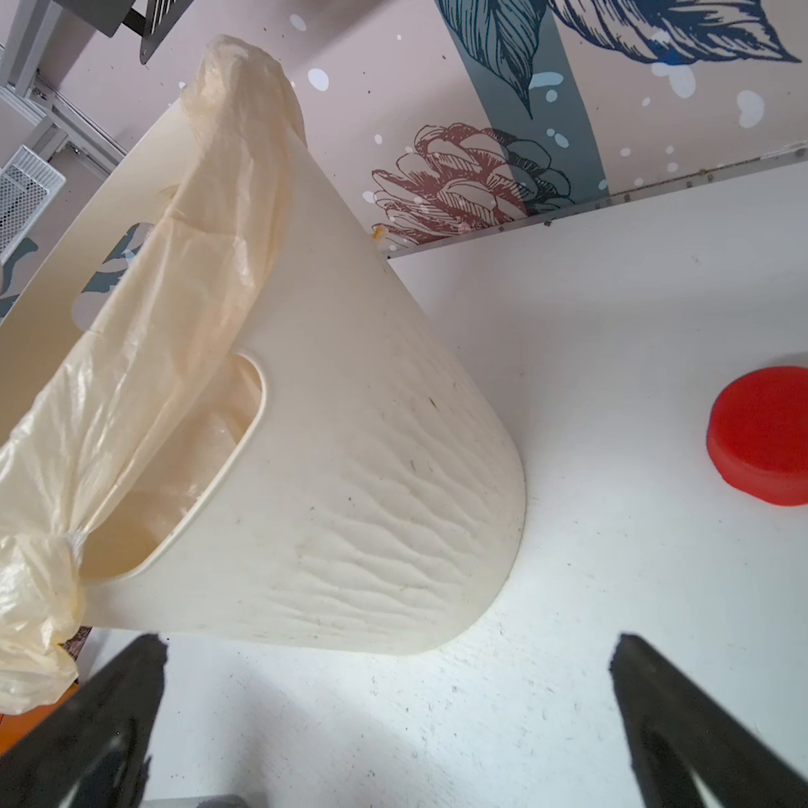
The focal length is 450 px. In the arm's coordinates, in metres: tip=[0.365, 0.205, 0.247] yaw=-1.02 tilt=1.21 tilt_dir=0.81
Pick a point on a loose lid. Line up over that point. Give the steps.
Loose lid: at (790, 435)
Going straight down, the gripper lands at: (630, 738)
Offset right in the picture ≈ 0.124 m
Offset up in the picture ≈ 0.118 m
Picture right, in the arm's axes = (cos(yaw), sin(yaw)) = (cos(-1.02), sin(-1.02)) = (0.523, -0.852)
Picture up, in the arm's axes = (-sin(yaw), cos(yaw)) = (0.852, 0.523)
Move = offset right × picture right + offset up × picture up = 0.124 × (0.523, -0.852) + 0.118 × (0.852, 0.523) = (0.165, -0.044) m
Goal = tip + move = (0.365, 0.205) + (0.165, -0.044) = (0.530, 0.161) m
Length of the move = √(0.165² + (-0.044)²) = 0.171 m
Lined up to begin with (within 0.02 m)? 0.171 ≥ 0.02, so no
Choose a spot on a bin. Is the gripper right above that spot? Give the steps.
Bin: at (365, 447)
Going straight down, the gripper lands at: (630, 738)
Offset right in the picture ≈ -0.041 m
Offset up in the picture ≈ 0.088 m
Picture right, in the arm's axes = (cos(yaw), sin(yaw)) = (cos(-1.02), sin(-1.02)) = (0.523, -0.852)
Picture up, in the arm's axes = (-sin(yaw), cos(yaw)) = (0.852, 0.523)
Move = offset right × picture right + offset up × picture up = -0.041 × (0.523, -0.852) + 0.088 × (0.852, 0.523) = (0.054, 0.081) m
Goal = tip + move = (0.365, 0.205) + (0.054, 0.081) = (0.419, 0.286) m
Length of the move = √(0.054² + 0.081²) = 0.097 m
Lined up (within 0.02 m)? 0.097 ≥ 0.02, so no
